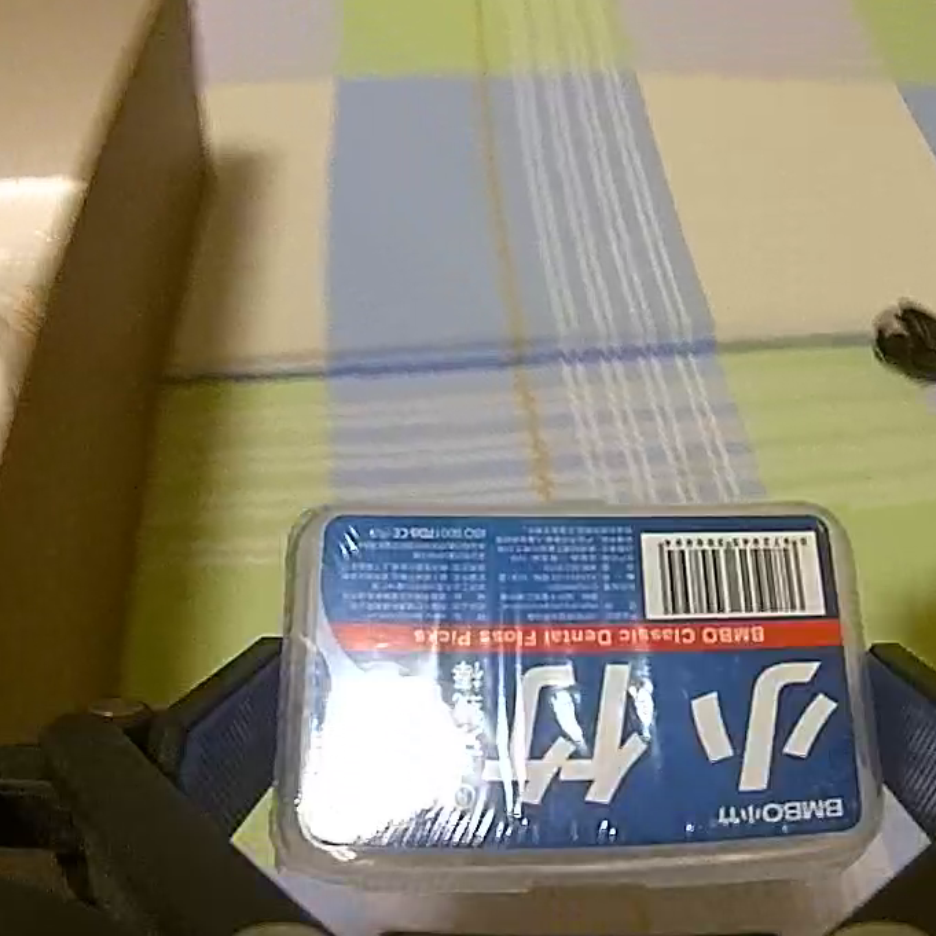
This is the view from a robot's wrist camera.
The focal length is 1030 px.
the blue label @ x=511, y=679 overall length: 0.072m
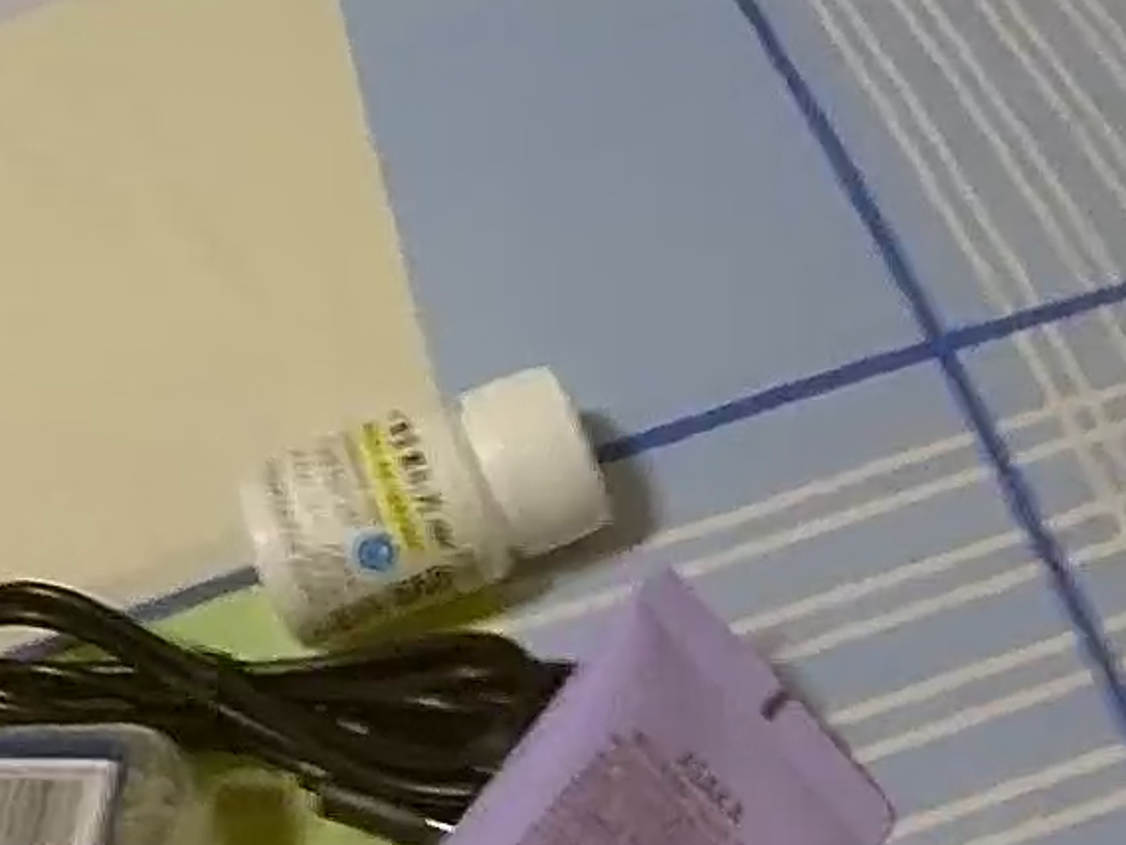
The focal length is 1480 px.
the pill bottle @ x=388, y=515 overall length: 0.049m
